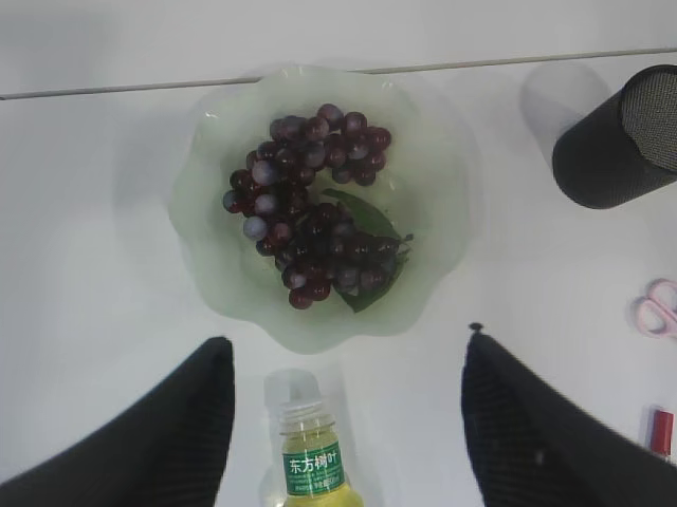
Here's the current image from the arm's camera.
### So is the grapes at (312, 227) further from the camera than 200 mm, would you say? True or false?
true

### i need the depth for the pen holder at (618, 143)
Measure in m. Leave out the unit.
0.367

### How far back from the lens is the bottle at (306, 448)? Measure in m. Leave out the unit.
0.354

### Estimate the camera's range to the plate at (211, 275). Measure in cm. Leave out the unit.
37.6

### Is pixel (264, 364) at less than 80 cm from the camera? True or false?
true

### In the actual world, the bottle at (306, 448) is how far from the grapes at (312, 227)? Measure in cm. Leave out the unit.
15.2

